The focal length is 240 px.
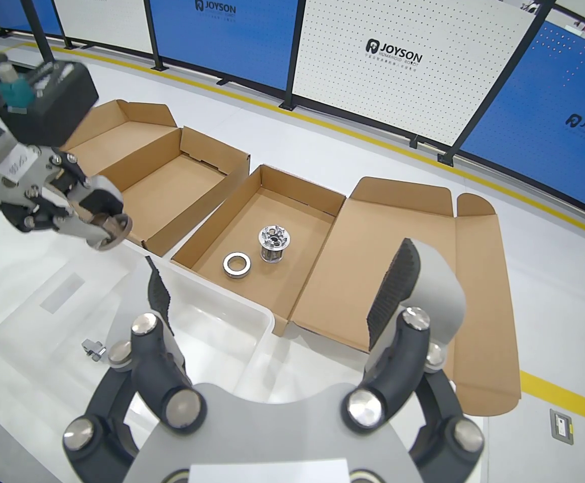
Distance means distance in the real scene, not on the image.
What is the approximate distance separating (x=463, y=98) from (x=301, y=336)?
1.756 m

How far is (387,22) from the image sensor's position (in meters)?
1.307

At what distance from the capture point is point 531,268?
48.21 inches

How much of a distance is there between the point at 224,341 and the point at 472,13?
184.7 centimetres

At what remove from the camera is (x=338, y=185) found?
1.324 meters

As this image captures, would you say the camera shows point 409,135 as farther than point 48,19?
No

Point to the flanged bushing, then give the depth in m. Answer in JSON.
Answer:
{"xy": [116, 231], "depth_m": 0.275}

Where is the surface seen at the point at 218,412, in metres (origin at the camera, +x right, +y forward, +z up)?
(-0.018, 0.058, -0.041)

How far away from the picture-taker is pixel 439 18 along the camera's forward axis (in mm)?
1208

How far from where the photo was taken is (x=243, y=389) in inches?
13.56

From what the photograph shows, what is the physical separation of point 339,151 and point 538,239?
1.253m

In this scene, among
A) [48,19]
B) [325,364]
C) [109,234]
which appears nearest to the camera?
[109,234]

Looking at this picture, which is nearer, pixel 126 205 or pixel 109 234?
pixel 109 234

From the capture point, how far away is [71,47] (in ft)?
7.136

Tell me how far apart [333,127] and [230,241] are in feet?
5.021

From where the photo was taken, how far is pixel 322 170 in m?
1.382

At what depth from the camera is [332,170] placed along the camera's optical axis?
1.400m

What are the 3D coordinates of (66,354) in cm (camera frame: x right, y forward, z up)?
(-32.3, 33.0, -16.3)
